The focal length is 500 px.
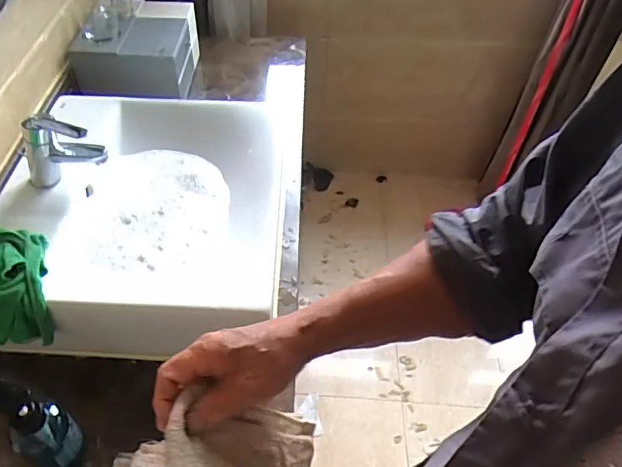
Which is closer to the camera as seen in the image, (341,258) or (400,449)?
(400,449)

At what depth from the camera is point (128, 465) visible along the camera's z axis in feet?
2.025

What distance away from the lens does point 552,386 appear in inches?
9.30

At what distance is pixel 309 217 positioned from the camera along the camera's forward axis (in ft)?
5.983

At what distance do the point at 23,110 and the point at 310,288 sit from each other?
3.330 ft

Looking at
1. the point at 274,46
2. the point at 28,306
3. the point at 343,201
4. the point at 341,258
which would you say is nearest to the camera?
the point at 28,306

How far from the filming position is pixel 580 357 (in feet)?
0.749

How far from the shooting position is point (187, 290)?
758 millimetres

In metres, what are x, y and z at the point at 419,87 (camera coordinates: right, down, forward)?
(0.413, -0.559, 1.943)

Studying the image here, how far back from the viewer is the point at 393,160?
203.5 centimetres

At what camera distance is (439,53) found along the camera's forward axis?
1881mm

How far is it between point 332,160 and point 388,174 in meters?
0.250

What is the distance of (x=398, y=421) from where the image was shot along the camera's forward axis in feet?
4.644

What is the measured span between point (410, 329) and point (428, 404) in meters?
1.080

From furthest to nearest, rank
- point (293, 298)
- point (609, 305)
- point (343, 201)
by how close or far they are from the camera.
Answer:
point (343, 201) → point (293, 298) → point (609, 305)

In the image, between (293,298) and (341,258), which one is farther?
(341,258)

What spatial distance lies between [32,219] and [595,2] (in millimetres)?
1673

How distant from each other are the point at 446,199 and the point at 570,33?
0.741m

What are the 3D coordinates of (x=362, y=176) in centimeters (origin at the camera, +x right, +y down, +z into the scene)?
(20.2, -22.7, 199.4)

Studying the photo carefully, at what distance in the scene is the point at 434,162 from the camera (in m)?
2.091

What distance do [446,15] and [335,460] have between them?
1.475 m

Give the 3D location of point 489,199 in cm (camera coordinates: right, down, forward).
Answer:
(15.9, -3.0, 45.9)

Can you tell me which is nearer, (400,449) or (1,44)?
(1,44)
